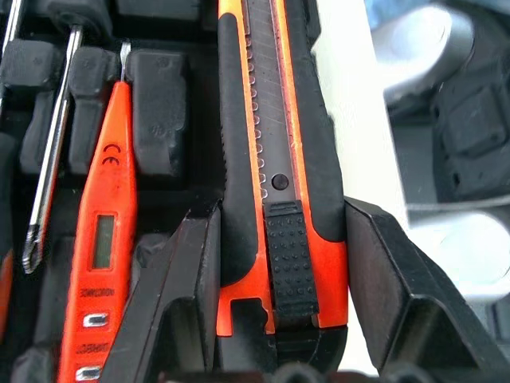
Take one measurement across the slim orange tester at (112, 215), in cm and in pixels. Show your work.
Physical span ≈ 1.7 cm
Endpoints: (80, 211), (134, 218)
Span in pixels = √((134 − 80)² + (218 − 211)²) = 54 px
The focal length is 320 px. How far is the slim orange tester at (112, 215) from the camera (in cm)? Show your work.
Depth = focal length × physical span / span in pixels = 320 × 1.7 / 54 = 10.1 cm
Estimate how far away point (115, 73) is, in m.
0.117
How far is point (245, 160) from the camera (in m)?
0.101
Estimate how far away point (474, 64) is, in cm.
31.0
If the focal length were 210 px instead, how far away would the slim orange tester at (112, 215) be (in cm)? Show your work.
Depth = focal length × physical span / span in pixels = 210 × 1.7 / 54 = 6.6 cm
